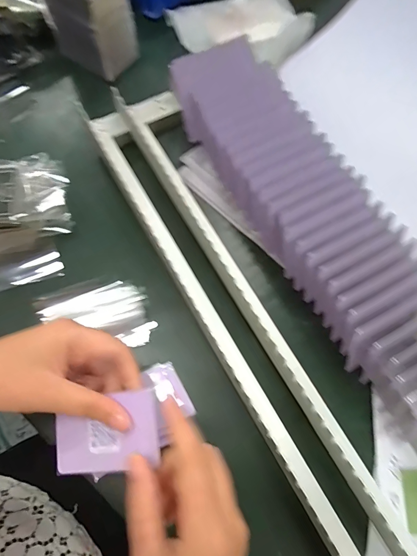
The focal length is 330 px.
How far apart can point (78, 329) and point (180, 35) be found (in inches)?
16.48

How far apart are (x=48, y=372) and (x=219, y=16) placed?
488mm

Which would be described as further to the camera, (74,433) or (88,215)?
(88,215)

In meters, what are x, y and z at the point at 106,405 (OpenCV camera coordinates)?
(-0.071, 0.090, 0.214)

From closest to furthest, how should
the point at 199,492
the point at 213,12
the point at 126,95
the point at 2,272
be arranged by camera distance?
1. the point at 199,492
2. the point at 2,272
3. the point at 126,95
4. the point at 213,12

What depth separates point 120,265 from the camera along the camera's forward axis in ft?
1.140

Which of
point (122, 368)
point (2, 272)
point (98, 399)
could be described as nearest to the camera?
point (98, 399)

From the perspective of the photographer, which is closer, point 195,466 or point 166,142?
point 195,466

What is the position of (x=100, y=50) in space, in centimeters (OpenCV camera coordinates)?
(-13.1, -26.0, 44.2)

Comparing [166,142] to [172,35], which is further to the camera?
[172,35]

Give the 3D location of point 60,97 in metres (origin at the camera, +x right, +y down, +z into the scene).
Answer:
(-0.191, -0.219, 0.460)

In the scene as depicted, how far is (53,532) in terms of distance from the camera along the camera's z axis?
30.4cm

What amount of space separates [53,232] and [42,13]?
0.990 ft

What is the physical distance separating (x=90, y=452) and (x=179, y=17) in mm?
513

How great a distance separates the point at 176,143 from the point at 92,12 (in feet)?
0.497

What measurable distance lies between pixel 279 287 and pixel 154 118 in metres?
0.246

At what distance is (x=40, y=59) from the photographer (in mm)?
477

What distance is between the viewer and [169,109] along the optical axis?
0.436m

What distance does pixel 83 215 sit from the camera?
37.0cm

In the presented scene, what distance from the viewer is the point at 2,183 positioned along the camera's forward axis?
327 mm

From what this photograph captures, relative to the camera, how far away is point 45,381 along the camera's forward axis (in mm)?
209

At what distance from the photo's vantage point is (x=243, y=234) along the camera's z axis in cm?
38.4

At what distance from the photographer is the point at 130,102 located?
1.395ft
